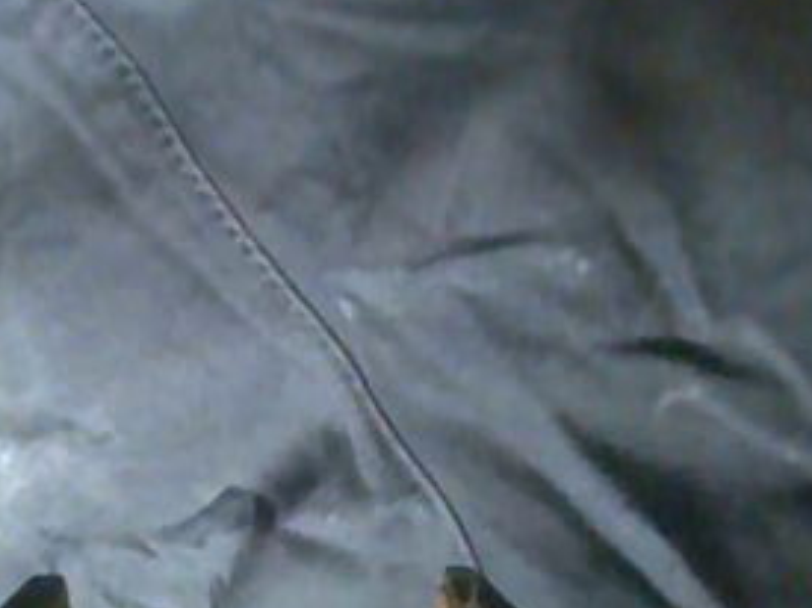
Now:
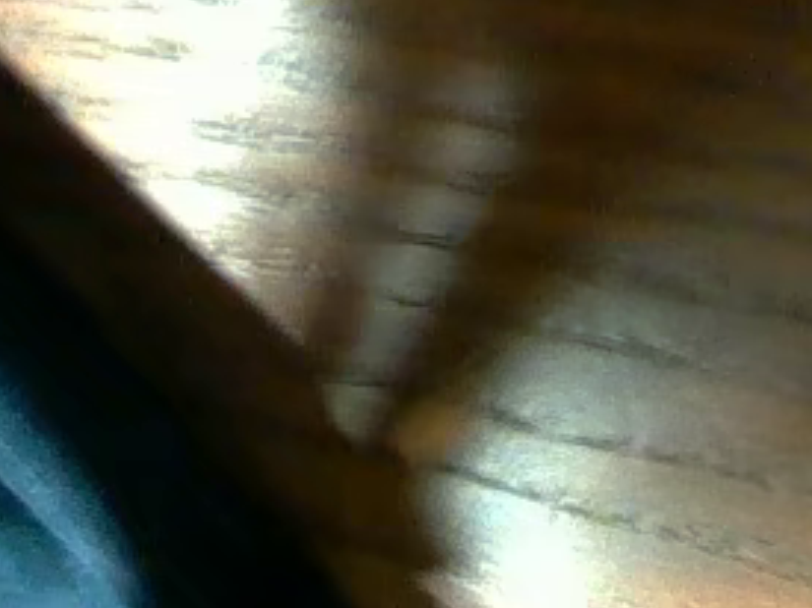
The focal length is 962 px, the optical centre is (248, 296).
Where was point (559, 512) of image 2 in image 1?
out of view
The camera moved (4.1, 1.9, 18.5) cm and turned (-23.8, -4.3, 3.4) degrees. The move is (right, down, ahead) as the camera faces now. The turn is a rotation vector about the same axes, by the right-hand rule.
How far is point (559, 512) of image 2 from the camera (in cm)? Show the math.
Match in image 1: out of view, so can't triangulate
Estimated depth ≈ 7.6 cm
